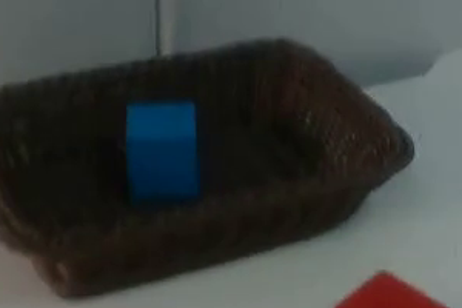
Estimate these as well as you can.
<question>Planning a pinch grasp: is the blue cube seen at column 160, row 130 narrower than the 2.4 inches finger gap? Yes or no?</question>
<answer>Yes.</answer>
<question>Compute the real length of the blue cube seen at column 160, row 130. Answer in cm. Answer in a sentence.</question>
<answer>From one end to the other, the blue cube seen at column 160, row 130 is roughly 6.8 centimeters.</answer>
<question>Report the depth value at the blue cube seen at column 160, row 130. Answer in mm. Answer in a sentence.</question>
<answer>The distance between the lens and the blue cube seen at column 160, row 130 is 651 millimeters.</answer>
